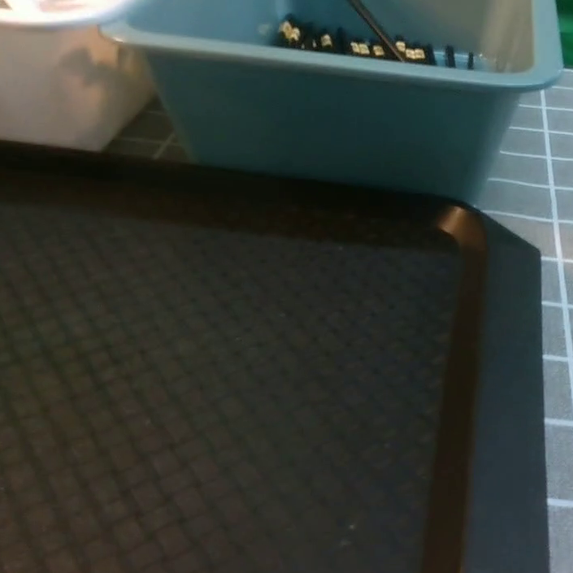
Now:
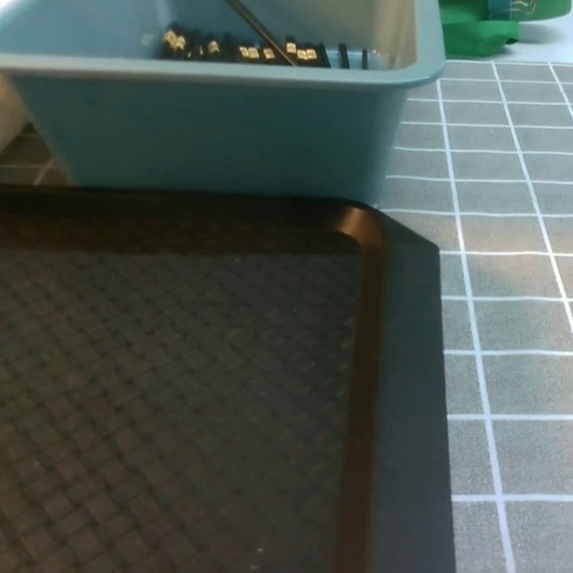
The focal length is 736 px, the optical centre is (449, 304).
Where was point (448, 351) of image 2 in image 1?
[544, 356]
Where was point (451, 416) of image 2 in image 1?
[545, 419]
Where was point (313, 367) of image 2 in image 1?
[409, 357]
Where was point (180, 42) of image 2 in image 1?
[294, 33]
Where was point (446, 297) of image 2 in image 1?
[544, 303]
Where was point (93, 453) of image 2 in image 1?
[199, 417]
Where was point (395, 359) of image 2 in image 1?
[494, 357]
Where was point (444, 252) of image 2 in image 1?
[544, 258]
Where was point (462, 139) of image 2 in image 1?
[563, 147]
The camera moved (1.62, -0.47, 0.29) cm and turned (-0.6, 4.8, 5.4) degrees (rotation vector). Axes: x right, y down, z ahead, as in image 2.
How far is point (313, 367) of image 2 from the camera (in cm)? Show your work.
Match in image 1: (409, 357)
Lens distortion: small
Without the rotation = (409, 357) rotated by (0.6, -4.8, -5.4) degrees = (352, 356)
Shift in x = 352 - 313 = 39 px
Pixels from centre = 352 - 449 = -97 px
Depth = (focal length * move right - pixels from centre * move ahead) / shift = (736 * 1.62 - (-97) * 0.29) / 39 = (1192.32 - (-28.13)) / 39 = 1220.45 / 39 = 31.3 cm
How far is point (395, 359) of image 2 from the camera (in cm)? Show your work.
Match in image 1: (494, 357)
Lens distortion: small
Without the rotation = (494, 357) rotated by (0.6, -4.8, -5.4) degrees = (437, 348)
Shift in x = 437 - 395 = 42 px
Pixels from centre = 437 - 449 = -12 px
Depth = (focal length * move right - pixels from centre * move ahead) / shift = (736 * 1.62 - (-12) * 0.29) / 42 = (1192.32 - (-3.48)) / 42 = 1195.8 / 42 = 28.5 cm
